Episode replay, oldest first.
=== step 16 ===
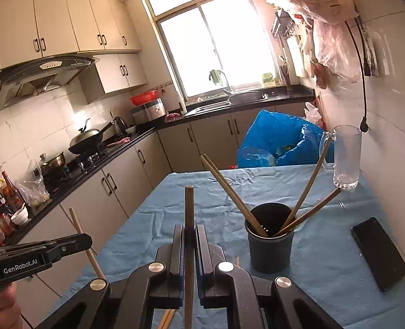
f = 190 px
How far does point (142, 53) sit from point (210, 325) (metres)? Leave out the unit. 2.46
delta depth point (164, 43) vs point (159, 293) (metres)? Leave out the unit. 1.83
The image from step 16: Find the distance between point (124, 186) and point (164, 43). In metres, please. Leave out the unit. 1.74
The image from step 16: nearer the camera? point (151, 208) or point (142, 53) point (151, 208)
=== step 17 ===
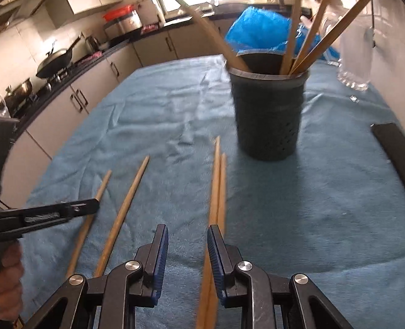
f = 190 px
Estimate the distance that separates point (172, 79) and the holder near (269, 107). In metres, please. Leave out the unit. 0.33
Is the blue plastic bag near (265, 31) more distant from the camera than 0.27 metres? yes
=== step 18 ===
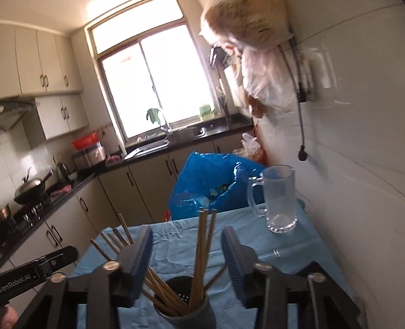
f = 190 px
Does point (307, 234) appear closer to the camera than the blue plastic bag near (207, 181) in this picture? yes
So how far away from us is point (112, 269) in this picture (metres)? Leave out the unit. 0.07
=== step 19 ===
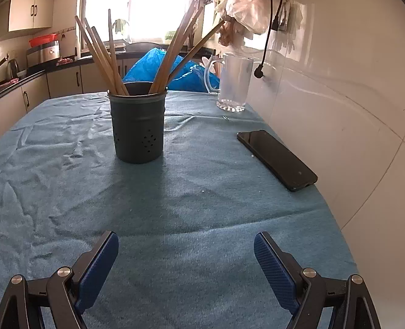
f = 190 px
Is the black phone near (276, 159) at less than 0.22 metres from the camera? no
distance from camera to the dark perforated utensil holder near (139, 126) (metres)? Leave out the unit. 0.22
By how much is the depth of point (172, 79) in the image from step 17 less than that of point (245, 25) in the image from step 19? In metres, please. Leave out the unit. 0.13
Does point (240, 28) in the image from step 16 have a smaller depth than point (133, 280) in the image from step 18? no
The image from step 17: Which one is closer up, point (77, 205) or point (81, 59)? point (77, 205)
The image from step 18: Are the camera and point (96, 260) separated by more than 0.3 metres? yes
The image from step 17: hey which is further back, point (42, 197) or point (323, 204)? point (42, 197)
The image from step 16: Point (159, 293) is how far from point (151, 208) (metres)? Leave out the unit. 0.53
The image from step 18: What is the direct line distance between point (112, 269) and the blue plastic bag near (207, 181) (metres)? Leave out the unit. 0.77
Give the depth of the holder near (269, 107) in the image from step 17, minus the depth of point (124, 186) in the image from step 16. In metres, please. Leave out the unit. -1.15
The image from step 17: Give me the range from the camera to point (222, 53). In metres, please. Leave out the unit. 0.16
